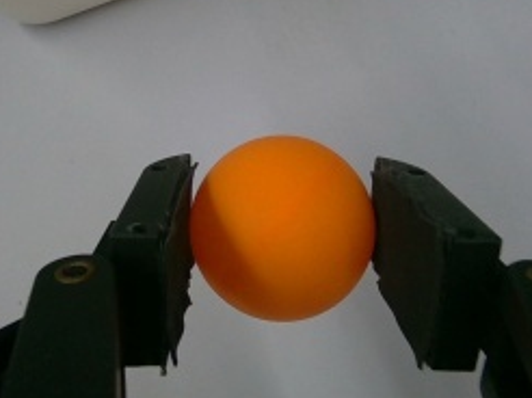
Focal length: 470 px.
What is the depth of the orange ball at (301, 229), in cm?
9.0
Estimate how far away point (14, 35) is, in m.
0.28
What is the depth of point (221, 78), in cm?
25.7
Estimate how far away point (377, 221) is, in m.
0.10
